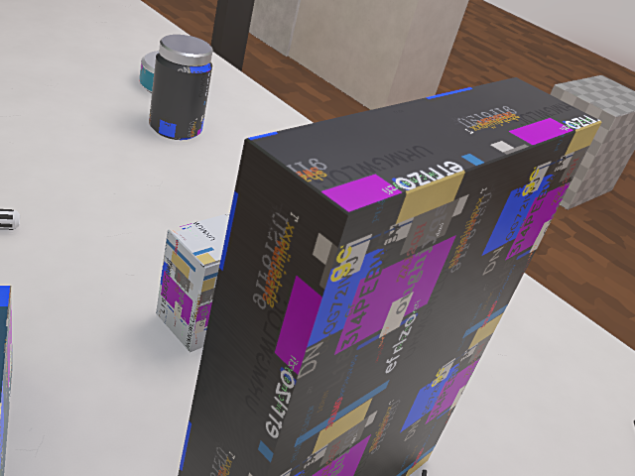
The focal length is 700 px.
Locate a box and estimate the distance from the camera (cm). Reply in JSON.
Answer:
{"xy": [372, 278], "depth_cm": 27.4}

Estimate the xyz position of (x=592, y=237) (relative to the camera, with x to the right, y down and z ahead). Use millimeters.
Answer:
(1067, -2, 2741)

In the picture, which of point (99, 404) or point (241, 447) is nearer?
point (241, 447)

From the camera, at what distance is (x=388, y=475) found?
0.464 m

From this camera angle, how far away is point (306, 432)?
0.316 metres

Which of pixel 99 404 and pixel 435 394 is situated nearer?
pixel 435 394

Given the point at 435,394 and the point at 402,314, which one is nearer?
the point at 402,314

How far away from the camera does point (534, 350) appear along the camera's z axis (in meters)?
0.660

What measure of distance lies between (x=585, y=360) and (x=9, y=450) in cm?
50.2

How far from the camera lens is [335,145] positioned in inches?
10.67

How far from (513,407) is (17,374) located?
1.288 feet

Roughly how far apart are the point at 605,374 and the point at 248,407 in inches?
18.22

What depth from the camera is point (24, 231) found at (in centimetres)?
62.5

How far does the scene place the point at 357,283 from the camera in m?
0.267

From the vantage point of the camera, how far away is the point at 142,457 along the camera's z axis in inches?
18.37

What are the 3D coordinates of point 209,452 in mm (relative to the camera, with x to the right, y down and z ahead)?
(-53, 105, 341)

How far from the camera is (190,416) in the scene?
0.345m

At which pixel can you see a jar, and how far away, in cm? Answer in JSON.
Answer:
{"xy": [181, 86], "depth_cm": 78.0}
